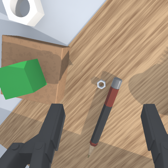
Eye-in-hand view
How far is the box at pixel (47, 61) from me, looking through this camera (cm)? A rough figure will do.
Its depth is about 16 cm.
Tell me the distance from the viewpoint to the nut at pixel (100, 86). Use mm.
It's about 187 mm away.
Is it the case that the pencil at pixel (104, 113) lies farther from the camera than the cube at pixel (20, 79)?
Yes
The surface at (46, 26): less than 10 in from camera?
Yes
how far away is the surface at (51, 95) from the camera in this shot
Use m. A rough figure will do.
It's about 0.17 m away.
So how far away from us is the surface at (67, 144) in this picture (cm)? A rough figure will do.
22 cm from the camera.
